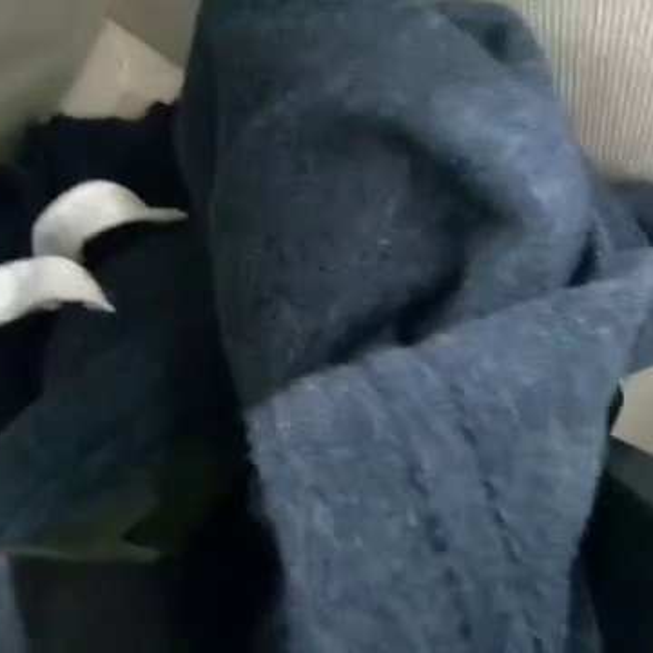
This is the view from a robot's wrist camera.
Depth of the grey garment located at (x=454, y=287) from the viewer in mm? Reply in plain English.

The camera is 83 mm from the grey garment located at (x=454, y=287).

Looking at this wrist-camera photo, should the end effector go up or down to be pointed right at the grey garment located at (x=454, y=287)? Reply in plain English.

Up in the wrist-cam view.

